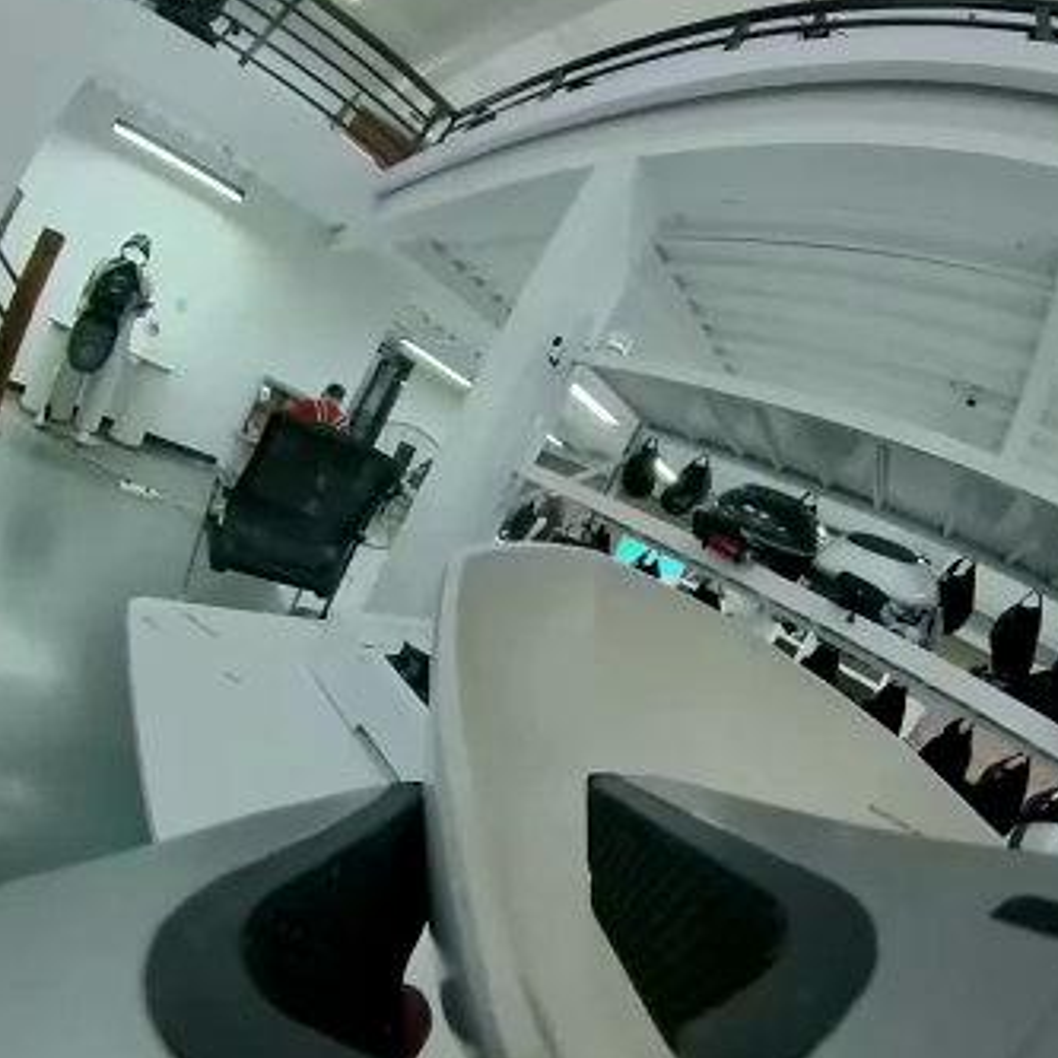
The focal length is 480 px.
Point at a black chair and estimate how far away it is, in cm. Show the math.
Pixel: (300, 497)
Opposite edges: (227, 492), (352, 555)
Size in pixels = √((352 - 227)² + (555 - 492)²) = 140 px
Real size ≈ 50.1 cm
Distance from the camera = focal length × real size / size in pixels = 480 × 50.1 / 140 = 171.8 cm
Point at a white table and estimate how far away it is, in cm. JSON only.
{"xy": [223, 700], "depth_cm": 43.0}
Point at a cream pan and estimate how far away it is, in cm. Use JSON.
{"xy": [748, 700], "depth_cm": 18.7}
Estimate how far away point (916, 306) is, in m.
1.59
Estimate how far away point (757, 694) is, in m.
0.19
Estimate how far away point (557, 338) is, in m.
1.38
